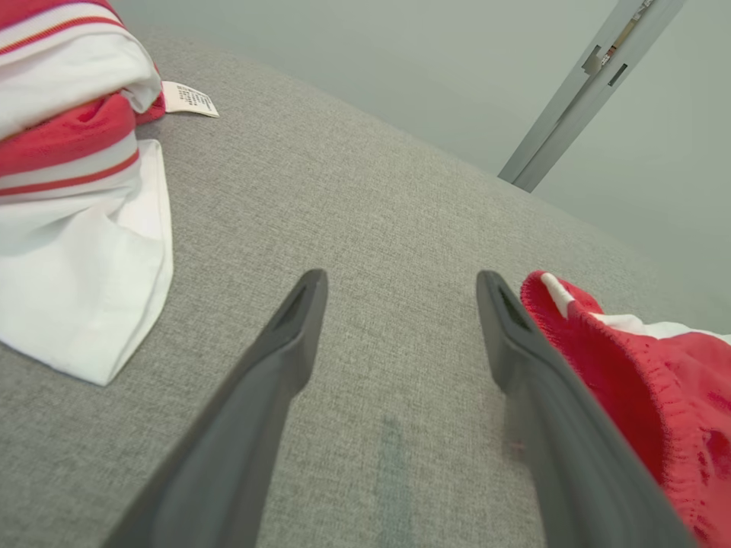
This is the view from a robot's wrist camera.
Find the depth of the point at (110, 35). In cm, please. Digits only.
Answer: 16.2
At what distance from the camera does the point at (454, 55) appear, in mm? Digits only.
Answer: 553
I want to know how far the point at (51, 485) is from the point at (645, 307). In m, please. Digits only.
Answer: 0.362
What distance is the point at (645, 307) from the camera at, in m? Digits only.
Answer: 0.284
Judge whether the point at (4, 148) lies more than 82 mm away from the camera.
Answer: yes
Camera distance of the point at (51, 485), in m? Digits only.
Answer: 0.107
